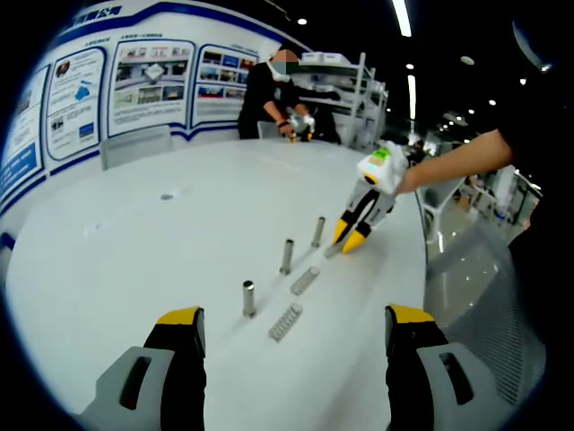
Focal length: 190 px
pixel [308, 321] depth value	21.3 centimetres
measured distance pixel [375, 121] to pixel [142, 255]	361.7 centimetres
camera range to pixel [200, 145]	96.7 centimetres
spatial distance pixel [200, 145] to pixel [275, 208]	82.9 centimetres
pixel [375, 121] vs pixel [430, 190] farther	pixel [375, 121]
farther of pixel [275, 208] and pixel [142, 255]	pixel [275, 208]
pixel [393, 155] camera range	24.4 centimetres
